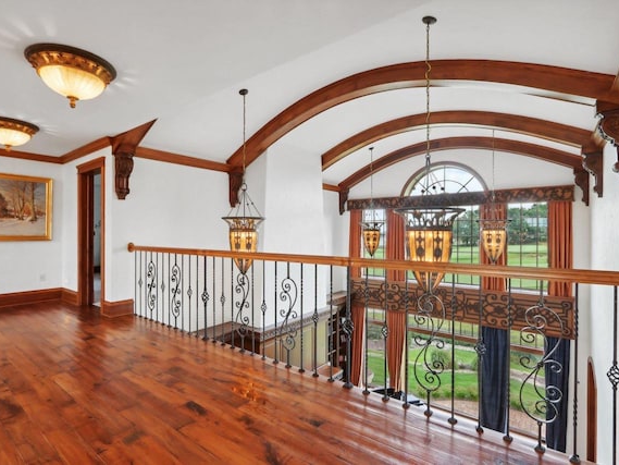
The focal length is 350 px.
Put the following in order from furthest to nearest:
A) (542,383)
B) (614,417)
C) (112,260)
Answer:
(542,383) > (112,260) > (614,417)

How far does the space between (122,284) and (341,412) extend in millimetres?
3584

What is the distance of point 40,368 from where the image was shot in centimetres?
278

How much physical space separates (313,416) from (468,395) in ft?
30.6

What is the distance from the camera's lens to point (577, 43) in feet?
8.61

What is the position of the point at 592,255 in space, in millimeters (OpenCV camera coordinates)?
(4637, 374, 5882)

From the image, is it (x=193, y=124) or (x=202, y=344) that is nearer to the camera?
(x=202, y=344)

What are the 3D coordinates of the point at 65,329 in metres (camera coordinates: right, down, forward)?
(-2.74, 1.09, 3.89)

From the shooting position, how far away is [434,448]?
1860 mm

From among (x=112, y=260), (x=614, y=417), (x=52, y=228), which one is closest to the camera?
(x=614, y=417)

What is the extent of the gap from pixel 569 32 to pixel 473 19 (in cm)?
65

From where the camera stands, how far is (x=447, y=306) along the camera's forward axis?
745 centimetres

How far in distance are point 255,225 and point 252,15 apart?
215cm

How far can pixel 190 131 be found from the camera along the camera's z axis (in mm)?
4895

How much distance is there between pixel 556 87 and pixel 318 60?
88.5 inches

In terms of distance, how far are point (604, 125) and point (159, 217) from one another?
5046 millimetres

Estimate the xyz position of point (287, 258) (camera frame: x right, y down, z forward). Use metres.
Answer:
(-0.17, 0.20, 2.69)

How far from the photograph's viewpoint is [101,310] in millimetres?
4561

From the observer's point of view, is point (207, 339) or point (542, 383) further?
point (542, 383)

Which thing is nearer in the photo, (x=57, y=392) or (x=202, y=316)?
(x=57, y=392)

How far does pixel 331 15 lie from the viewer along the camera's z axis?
202 centimetres

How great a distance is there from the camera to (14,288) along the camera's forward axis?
5.03 meters

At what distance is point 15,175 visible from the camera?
4959 mm
